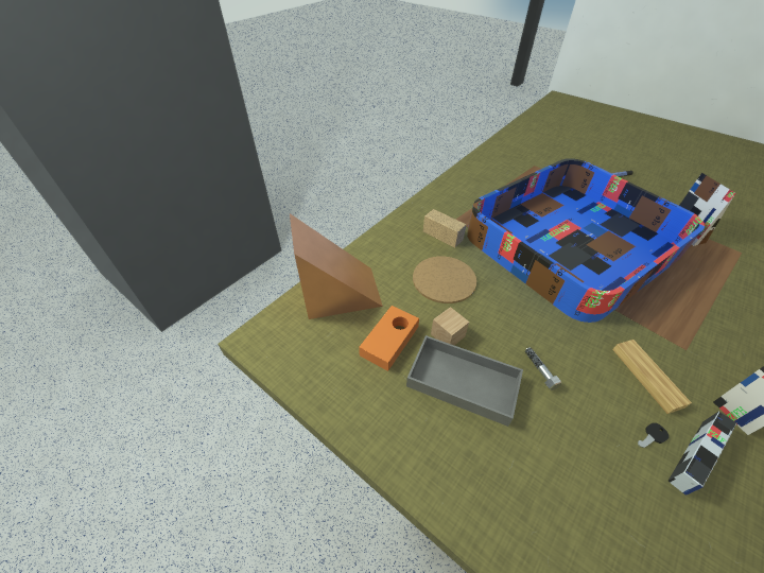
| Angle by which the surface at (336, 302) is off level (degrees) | 90 degrees |
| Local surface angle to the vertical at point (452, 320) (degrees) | 90 degrees |
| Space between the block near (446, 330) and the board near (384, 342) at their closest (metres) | 0.019 meters |
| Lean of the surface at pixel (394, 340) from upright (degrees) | 90 degrees |
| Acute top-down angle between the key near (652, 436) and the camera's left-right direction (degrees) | 28 degrees |
